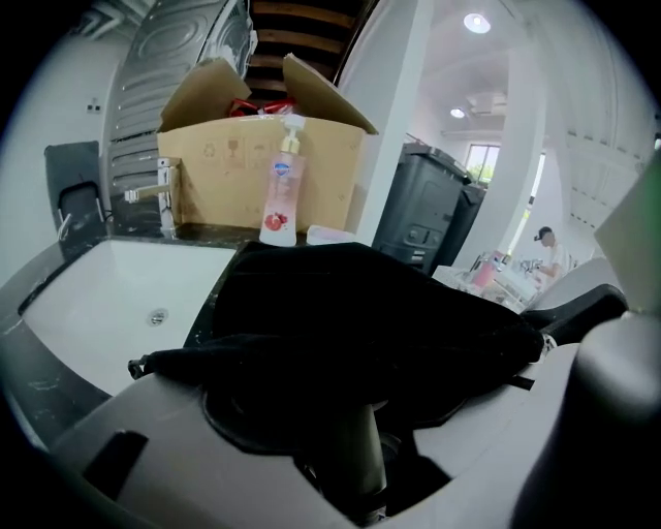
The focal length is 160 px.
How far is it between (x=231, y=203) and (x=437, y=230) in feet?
3.58

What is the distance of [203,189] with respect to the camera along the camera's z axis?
29.9 cm

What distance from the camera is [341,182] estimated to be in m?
0.36

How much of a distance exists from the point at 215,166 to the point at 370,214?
582 mm

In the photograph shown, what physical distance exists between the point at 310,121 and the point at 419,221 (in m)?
0.80

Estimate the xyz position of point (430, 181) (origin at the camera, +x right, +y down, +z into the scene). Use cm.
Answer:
(52.5, -44.7, 73.3)

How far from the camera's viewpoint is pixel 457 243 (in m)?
1.02

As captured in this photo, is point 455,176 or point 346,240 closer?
point 346,240

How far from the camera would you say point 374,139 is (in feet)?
1.88

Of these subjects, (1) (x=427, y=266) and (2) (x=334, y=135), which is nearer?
(2) (x=334, y=135)

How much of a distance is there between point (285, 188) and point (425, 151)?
0.78 metres

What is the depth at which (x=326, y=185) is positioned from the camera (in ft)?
1.18

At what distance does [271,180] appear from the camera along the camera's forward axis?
269mm

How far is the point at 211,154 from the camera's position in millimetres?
256

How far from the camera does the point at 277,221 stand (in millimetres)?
303

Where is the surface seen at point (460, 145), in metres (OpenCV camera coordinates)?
(3.310, -3.105, 2.888)

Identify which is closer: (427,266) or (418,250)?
(418,250)
